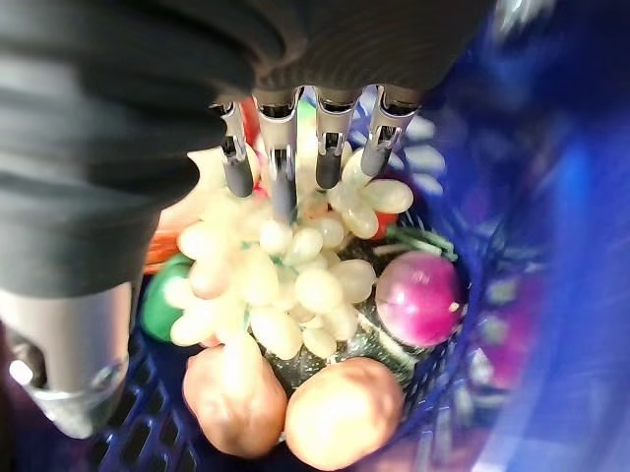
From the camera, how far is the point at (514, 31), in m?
0.102 meters.
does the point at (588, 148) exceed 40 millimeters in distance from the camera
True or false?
True.
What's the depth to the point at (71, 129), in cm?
4.5 centimeters.
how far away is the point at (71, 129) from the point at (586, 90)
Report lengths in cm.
13.9 centimeters.
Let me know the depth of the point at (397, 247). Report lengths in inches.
11.0 inches.
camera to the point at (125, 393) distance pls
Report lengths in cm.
24.3 centimeters.
